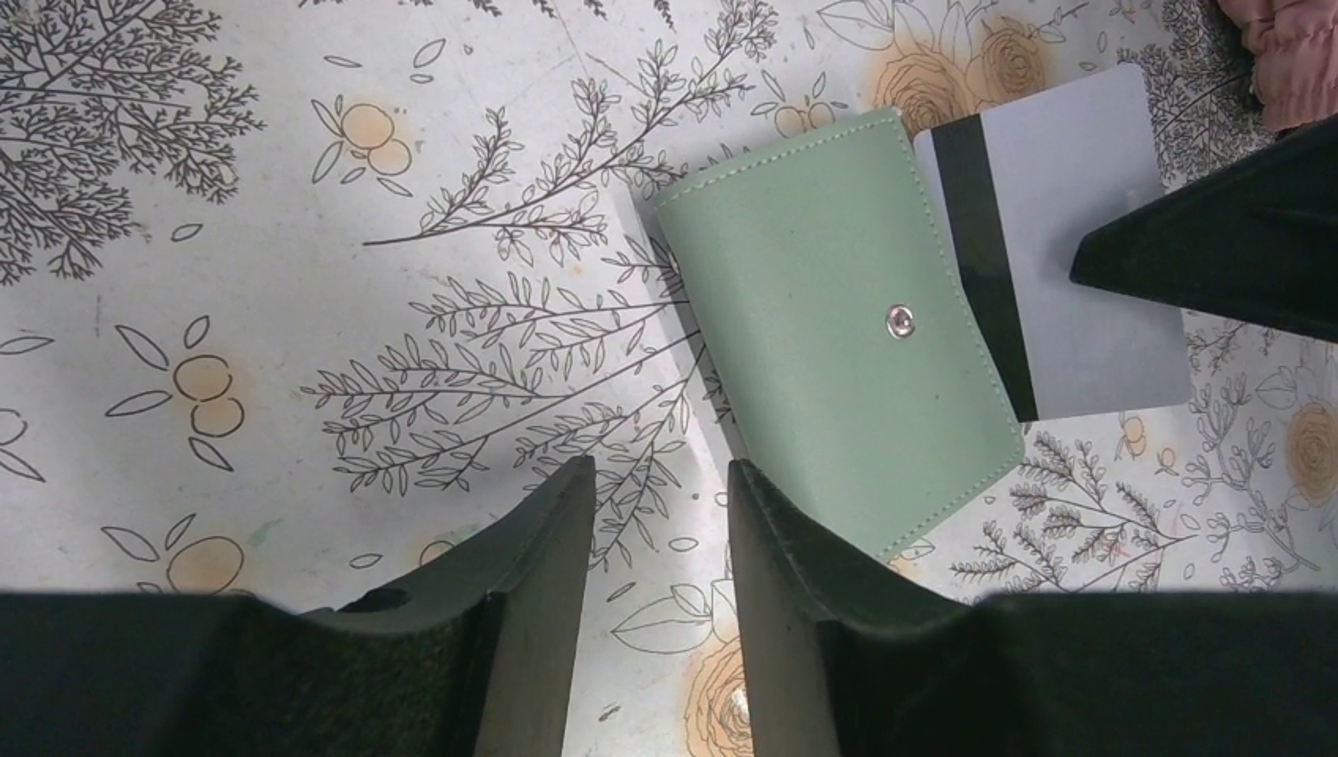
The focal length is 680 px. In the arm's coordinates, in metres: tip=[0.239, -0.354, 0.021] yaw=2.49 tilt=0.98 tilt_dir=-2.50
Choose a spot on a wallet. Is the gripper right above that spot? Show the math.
Wallet: at (879, 434)
Where the gripper would land: (638, 466)
Offset right in the image: about 0.058 m
Offset up in the image: about 0.008 m
Image right, in the arm's axes = (cos(yaw), sin(yaw)) = (cos(2.49), sin(2.49)) = (-0.795, 0.606)
Image up, in the arm's axes = (-sin(yaw), cos(yaw)) = (-0.606, -0.795)
Move = offset right * image right + offset up * image up = 0.058 * (-0.795, 0.606) + 0.008 * (-0.606, -0.795) = (-0.051, 0.029) m
Goal = tip + move = (0.239, -0.354) + (-0.051, 0.029) = (0.188, -0.325) m
Distance to move = sqrt((-0.051)^2 + 0.029^2) = 0.059 m
Lined up (within 0.02 m)? 0.059 >= 0.02, so no
